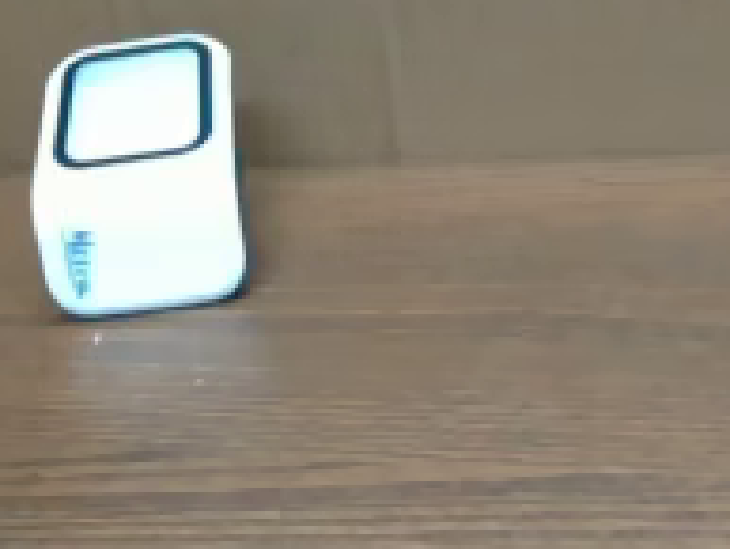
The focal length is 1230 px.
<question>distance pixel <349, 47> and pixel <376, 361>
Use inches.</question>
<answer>8.3 in</answer>
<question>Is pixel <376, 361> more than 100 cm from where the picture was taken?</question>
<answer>no</answer>
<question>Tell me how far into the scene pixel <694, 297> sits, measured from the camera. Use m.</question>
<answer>0.498 m</answer>
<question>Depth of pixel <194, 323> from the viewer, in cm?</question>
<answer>52.5 cm</answer>
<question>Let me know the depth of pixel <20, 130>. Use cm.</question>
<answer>70.6 cm</answer>
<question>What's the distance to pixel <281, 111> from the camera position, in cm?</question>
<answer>65.8 cm</answer>
